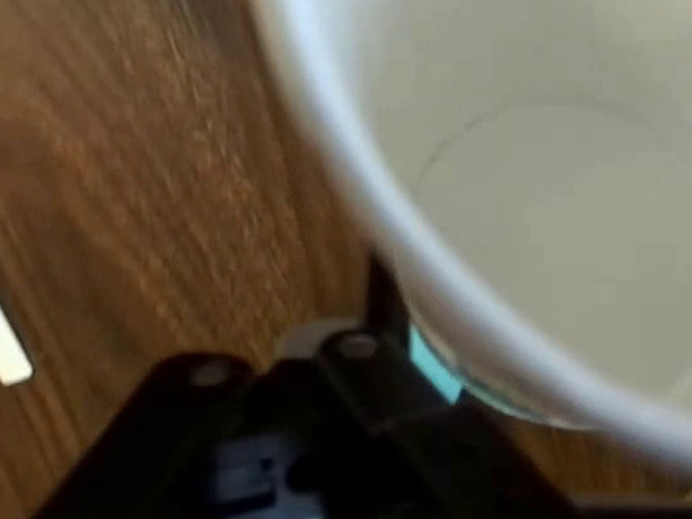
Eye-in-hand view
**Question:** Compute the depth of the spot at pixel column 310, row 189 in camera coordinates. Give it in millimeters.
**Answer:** roughly 284 millimeters

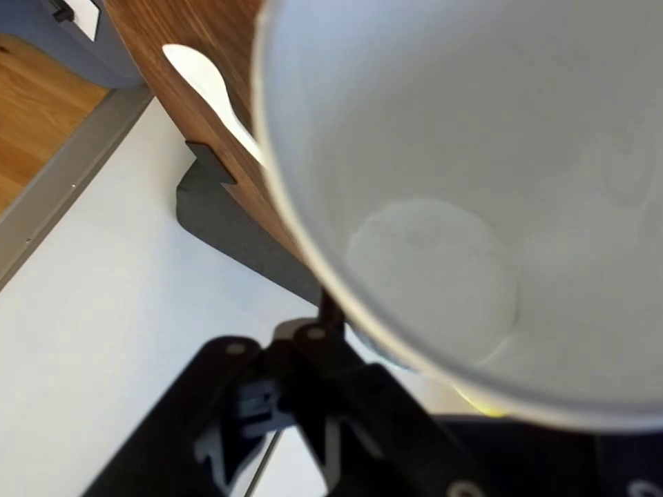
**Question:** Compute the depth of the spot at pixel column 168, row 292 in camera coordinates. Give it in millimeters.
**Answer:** roughly 1661 millimeters

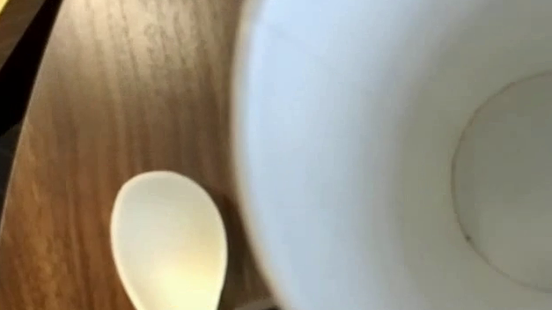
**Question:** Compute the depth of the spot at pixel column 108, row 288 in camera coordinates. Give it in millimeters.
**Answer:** roughly 218 millimeters

